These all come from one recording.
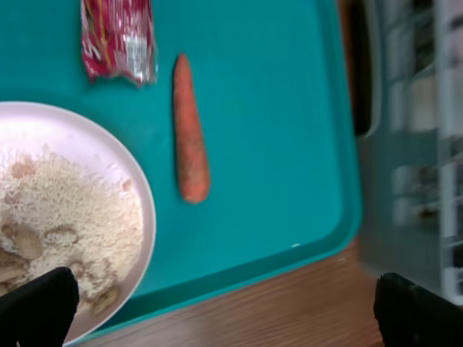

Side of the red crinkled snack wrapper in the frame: left.
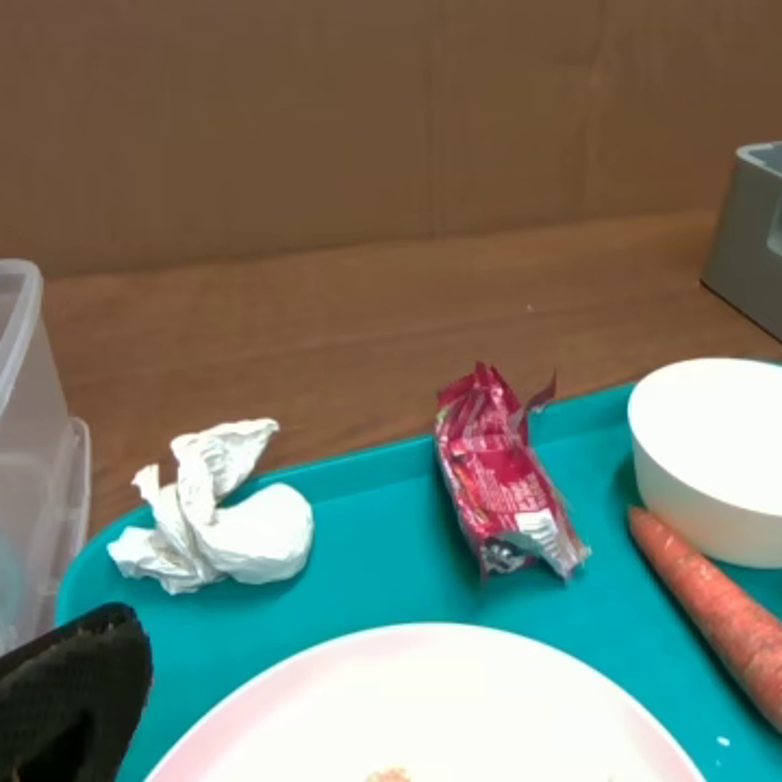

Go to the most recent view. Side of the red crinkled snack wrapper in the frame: right.
